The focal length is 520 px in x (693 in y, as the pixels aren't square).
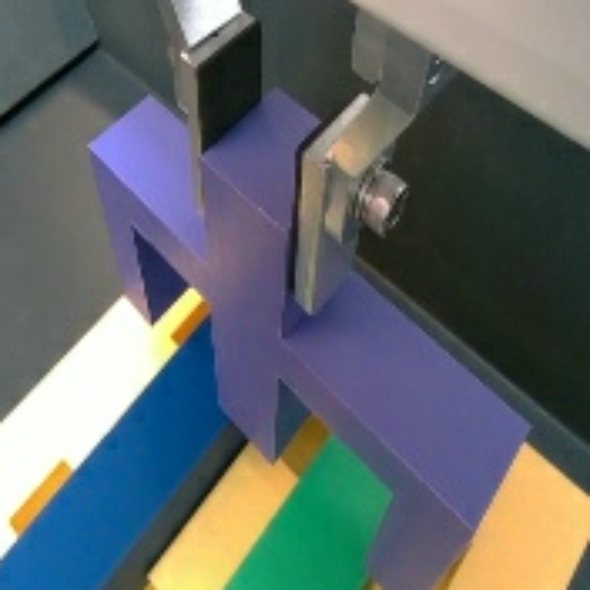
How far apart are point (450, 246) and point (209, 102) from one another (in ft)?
0.695

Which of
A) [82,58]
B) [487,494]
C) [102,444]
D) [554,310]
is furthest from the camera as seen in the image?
[82,58]

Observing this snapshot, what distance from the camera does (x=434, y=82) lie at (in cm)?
10.8

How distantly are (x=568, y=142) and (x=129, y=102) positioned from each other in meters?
0.336

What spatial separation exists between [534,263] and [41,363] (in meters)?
0.295

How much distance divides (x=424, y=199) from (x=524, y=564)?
0.521ft

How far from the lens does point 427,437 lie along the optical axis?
0.145 meters

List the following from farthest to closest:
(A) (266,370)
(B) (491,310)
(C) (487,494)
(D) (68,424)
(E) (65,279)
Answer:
(E) (65,279) → (B) (491,310) → (D) (68,424) → (A) (266,370) → (C) (487,494)

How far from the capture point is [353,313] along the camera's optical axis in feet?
0.536

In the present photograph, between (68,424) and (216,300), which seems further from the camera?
(68,424)

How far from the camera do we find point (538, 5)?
0.066 metres

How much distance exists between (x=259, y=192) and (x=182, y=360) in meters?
0.115

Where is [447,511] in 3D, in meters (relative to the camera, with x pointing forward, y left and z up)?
(0.137, -0.039, -0.042)

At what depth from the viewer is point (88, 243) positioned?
0.372 metres

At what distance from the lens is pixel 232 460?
246 mm

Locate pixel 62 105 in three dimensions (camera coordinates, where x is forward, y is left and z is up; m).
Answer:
(0.442, 0.202, 0.124)

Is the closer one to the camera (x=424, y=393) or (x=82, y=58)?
(x=424, y=393)

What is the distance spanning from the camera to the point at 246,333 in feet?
0.565

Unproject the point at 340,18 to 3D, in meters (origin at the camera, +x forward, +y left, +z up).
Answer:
(0.298, -0.024, 0.114)

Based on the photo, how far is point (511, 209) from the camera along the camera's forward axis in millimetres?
282

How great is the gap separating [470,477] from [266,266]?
6.8cm

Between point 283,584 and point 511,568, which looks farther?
point 511,568

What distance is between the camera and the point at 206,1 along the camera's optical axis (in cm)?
13.0
